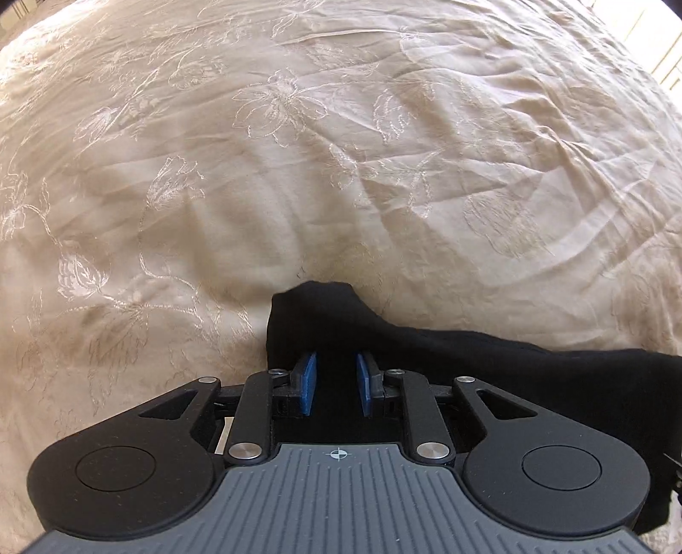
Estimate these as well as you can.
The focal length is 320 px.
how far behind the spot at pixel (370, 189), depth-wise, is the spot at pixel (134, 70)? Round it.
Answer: 0.04 m.
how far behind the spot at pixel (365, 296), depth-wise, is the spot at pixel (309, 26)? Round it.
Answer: 0.06 m.
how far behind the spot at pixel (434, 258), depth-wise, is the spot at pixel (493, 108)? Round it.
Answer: 0.03 m.
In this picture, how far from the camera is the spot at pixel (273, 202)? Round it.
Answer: 0.18 m.
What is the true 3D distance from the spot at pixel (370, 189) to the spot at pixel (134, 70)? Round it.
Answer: 0.29 m.
